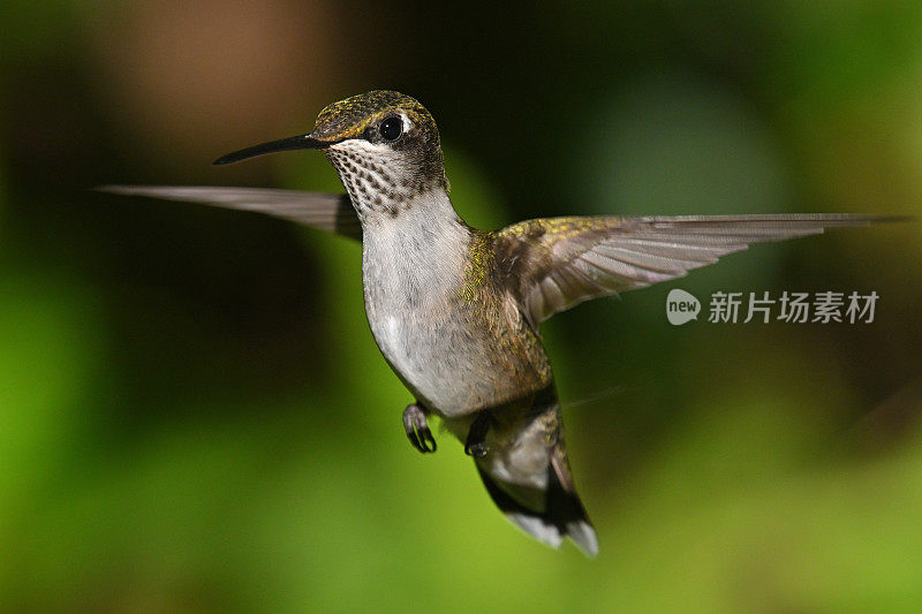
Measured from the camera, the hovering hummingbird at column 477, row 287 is 17.7 cm away.
